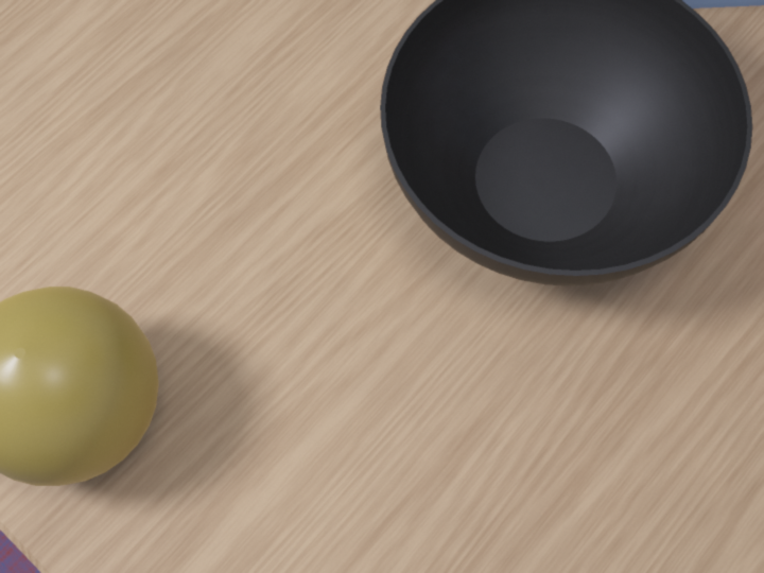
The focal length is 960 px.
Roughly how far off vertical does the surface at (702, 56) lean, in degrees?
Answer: About 15 deg
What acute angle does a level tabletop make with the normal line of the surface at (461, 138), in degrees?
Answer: About 51 deg
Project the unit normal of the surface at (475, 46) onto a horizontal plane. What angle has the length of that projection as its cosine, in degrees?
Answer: About 34 deg
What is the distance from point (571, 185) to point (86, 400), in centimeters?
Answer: About 17.2 cm
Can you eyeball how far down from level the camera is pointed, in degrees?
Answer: About 67 deg
